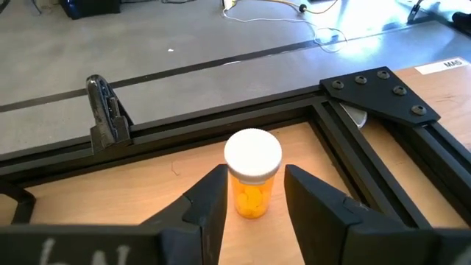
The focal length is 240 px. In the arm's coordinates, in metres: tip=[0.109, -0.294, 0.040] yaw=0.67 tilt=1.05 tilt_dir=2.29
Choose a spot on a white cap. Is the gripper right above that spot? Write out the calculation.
White cap: at (252, 173)
Where the gripper would land: (257, 172)
Gap right in the image ≈ -0.002 m
Gap up in the image ≈ -0.006 m
Image right, in the arm's axes = (cos(yaw), sin(yaw)) = (cos(0.67), sin(0.67)) = (0.784, 0.621)
Image up, in the arm's axes = (-sin(yaw), cos(yaw)) = (-0.621, 0.784)
Move = gap right · image right + gap up · image up = -0.002 · (0.784, 0.621) + (-0.006) · (-0.621, 0.784) = (0.002, -0.006) m
New position = tip + move = (0.109, -0.294) + (0.002, -0.006) = (0.111, -0.300) m
Distance to move = √(0.002² + (-0.006)²) = 0.006 m
Lined up (within 0.02 m)? 0.006 < 0.02, so yes
